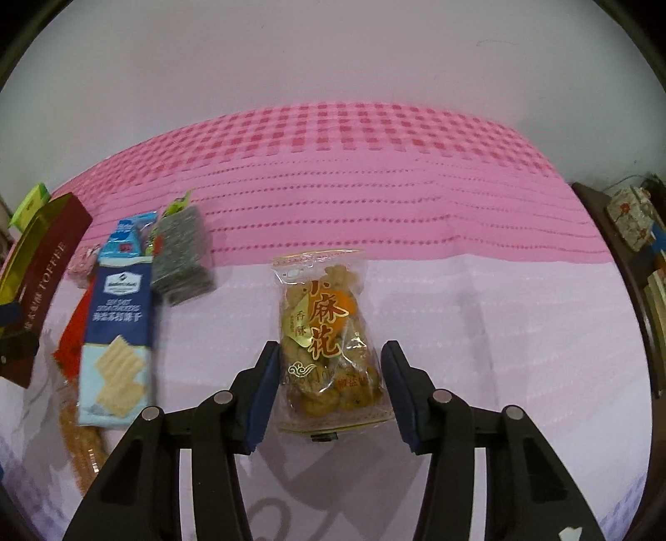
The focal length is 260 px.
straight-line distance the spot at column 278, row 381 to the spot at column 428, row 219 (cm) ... 14.8
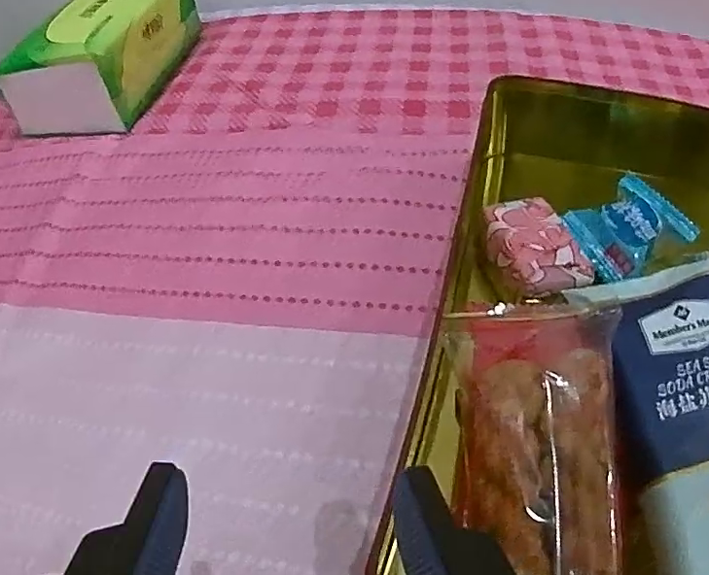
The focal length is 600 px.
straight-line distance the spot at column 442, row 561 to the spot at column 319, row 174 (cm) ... 23.6
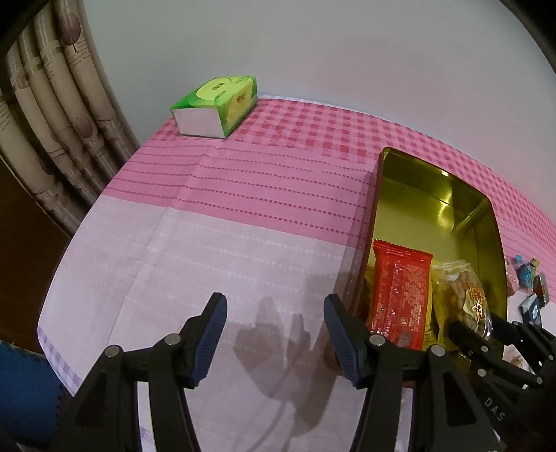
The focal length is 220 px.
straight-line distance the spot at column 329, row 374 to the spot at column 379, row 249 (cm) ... 11.3
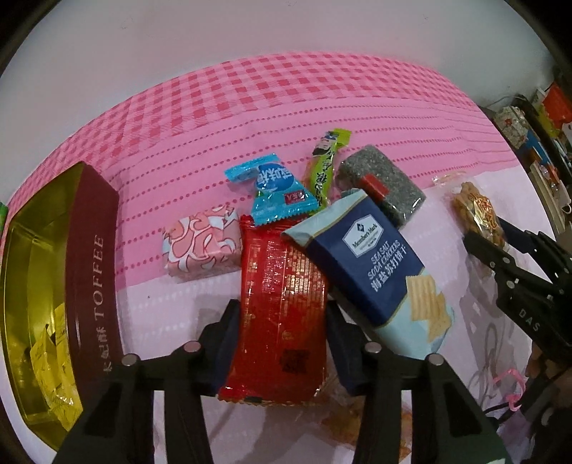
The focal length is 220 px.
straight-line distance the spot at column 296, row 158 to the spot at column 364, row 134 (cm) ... 7.1
